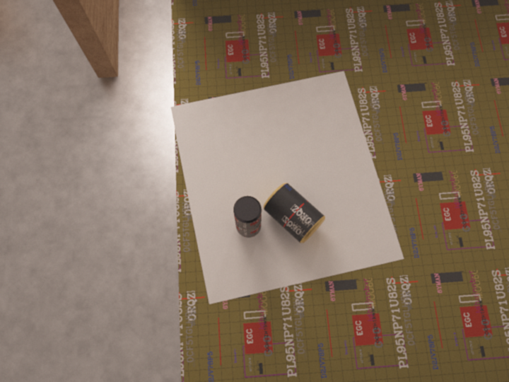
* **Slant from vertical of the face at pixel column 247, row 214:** 90°
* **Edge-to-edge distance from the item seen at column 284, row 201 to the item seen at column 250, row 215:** 14 mm
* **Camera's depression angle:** 73°
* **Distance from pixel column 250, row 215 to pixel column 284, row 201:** 100 mm
